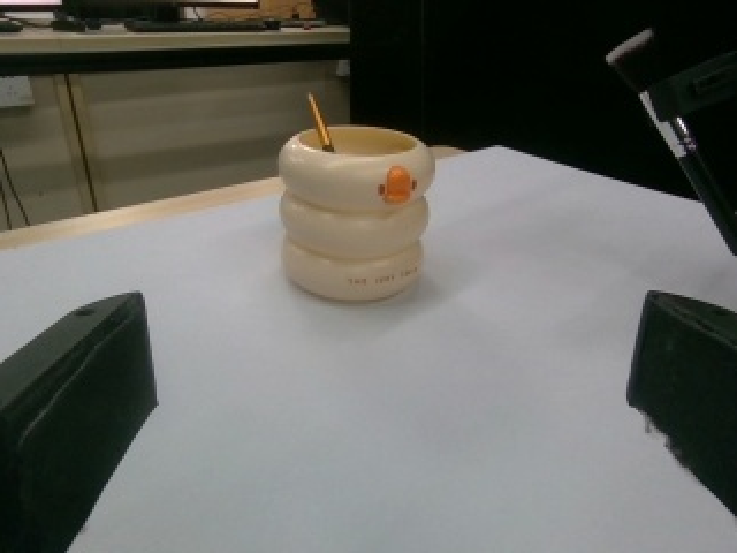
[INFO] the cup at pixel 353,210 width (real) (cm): 9.6
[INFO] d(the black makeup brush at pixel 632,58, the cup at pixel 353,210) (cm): 18.7
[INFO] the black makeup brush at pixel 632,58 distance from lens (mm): 293
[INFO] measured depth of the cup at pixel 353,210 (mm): 301
